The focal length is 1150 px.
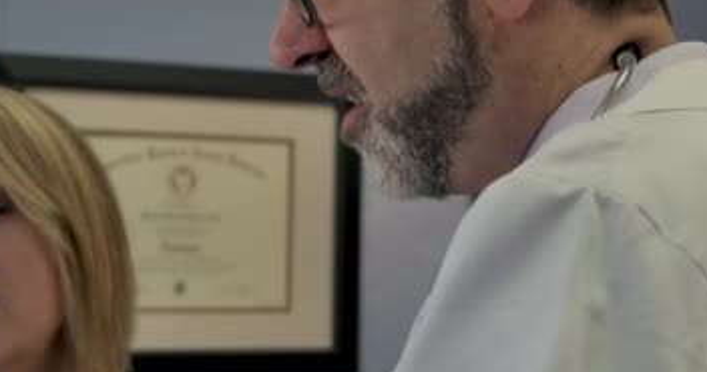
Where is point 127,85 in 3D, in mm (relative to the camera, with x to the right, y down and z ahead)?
(-368, -164, 1905)

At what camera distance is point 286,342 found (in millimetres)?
1959

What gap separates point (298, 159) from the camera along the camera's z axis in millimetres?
1985

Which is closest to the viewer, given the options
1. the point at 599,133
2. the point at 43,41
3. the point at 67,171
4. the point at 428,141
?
the point at 599,133

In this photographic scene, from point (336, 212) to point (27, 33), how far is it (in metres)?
0.58

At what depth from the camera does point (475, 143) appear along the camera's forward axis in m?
0.77

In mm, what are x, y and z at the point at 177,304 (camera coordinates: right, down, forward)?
(-287, 194, 1911)

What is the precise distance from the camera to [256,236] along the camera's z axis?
196 cm

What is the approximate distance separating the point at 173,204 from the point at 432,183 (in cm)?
116

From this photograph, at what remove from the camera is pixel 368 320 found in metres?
2.01

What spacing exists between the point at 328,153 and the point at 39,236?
86 cm

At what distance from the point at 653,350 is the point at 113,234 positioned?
0.84 meters

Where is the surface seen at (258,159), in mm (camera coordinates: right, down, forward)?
(-161, -44, 1965)

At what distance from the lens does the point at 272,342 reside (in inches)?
76.9

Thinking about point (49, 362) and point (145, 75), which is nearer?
point (49, 362)

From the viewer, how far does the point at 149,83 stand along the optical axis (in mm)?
1917

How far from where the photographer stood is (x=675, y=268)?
53 cm

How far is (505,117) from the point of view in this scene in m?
0.75

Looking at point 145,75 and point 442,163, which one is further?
point 145,75

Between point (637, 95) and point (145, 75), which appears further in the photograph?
point (145, 75)

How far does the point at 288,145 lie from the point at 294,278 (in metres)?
0.23

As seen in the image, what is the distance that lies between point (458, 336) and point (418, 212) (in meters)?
1.48

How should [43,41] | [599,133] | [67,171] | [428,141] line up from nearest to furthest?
[599,133], [428,141], [67,171], [43,41]
